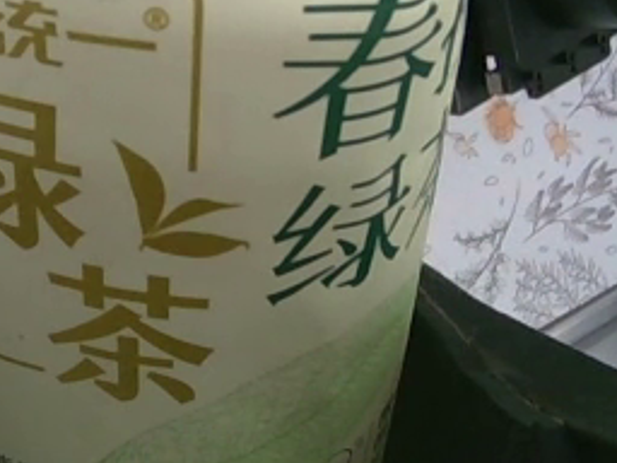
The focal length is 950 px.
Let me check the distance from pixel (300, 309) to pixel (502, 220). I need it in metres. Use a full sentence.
A straight line from pixel (300, 309) to pixel (502, 220) would be 0.410 metres long.

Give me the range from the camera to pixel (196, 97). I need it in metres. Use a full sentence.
From the viewpoint of this photo, pixel (196, 97) is 0.066 metres away.

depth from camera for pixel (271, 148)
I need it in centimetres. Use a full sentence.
From the lens, pixel (271, 148) is about 7.0 centimetres away.

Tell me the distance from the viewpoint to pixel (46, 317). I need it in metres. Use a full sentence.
Measured from the camera, pixel (46, 317) is 0.080 metres away.

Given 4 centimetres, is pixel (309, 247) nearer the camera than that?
No.

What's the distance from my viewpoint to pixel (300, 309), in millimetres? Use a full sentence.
Measured from the camera, pixel (300, 309) is 82 millimetres away.

